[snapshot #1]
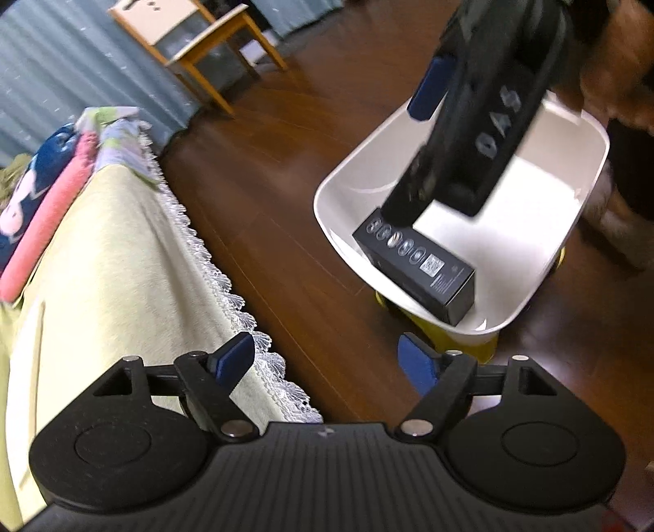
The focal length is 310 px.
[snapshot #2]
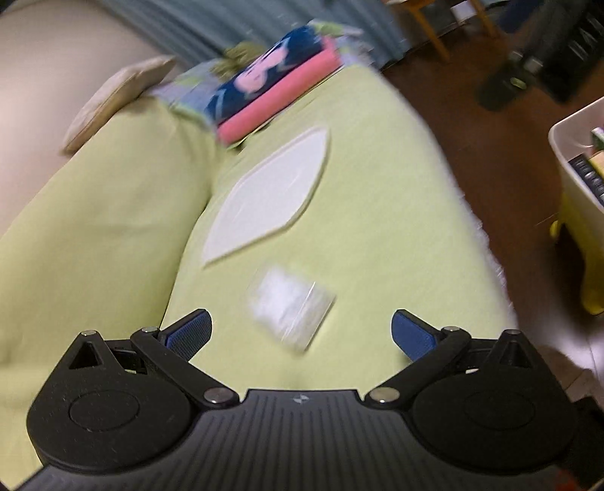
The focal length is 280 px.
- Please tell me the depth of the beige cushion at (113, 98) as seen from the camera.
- 666 millimetres
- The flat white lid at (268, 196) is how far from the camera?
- 449 millimetres
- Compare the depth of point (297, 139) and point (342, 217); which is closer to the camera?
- point (342, 217)
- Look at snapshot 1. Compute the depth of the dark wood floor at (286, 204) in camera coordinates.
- 802 millimetres
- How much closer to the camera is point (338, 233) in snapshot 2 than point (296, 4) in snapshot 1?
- 1036 millimetres
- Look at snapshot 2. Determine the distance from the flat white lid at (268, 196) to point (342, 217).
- 184 millimetres
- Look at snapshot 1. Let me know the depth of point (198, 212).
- 1015 millimetres
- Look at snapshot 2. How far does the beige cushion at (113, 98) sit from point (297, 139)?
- 692 millimetres
